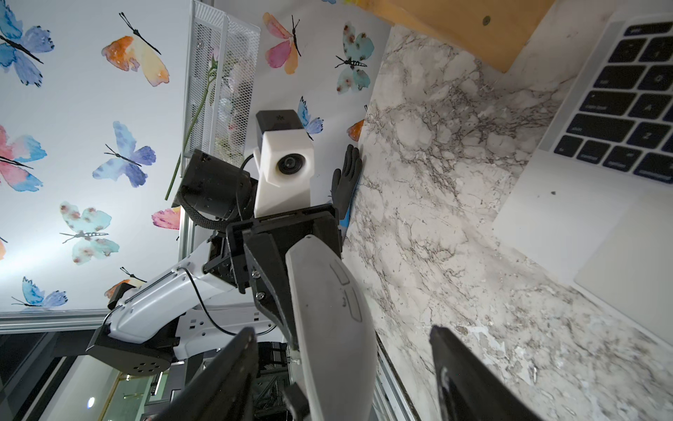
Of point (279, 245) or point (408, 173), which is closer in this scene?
point (279, 245)

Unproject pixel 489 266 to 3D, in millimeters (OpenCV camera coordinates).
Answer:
(178, 63, 278)

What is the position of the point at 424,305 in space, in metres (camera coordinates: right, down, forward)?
(0.132, 0.137, 0.361)

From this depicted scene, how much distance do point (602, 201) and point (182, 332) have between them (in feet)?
1.79

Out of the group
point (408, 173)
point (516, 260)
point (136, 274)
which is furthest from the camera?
point (136, 274)

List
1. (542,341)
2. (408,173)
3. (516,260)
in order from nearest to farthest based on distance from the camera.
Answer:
(542,341) < (516,260) < (408,173)

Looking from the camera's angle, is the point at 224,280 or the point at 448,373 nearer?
the point at 448,373

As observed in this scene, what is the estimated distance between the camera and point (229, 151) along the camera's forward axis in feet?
1.50

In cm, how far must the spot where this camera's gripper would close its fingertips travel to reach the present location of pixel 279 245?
10.7

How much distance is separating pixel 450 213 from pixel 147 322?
1.396 ft

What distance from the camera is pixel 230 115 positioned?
1.401 ft

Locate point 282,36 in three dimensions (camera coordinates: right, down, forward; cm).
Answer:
(-12.9, -37.0, 54.1)

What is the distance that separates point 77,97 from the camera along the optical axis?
1.558 ft

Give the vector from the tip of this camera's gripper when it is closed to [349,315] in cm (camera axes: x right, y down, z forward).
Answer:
(0.1, -0.4, 1.8)

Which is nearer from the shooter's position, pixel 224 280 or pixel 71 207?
pixel 224 280

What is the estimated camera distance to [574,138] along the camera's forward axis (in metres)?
0.21

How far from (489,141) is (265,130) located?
0.28 meters

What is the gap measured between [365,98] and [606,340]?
2.039 ft

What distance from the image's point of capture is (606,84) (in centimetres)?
20.1

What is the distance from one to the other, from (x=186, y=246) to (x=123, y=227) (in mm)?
150

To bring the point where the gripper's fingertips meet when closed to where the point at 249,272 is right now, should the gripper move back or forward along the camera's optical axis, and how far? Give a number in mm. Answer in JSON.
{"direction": "forward", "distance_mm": 89}

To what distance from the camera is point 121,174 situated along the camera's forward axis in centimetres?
54.6

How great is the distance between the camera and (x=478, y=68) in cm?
32.1

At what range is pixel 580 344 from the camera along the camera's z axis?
20.1 centimetres

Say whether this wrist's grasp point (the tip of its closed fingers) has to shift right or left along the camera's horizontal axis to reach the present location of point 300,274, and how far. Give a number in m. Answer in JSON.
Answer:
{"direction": "left", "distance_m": 0.025}

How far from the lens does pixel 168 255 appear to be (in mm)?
643

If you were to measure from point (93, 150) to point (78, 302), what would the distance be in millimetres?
377
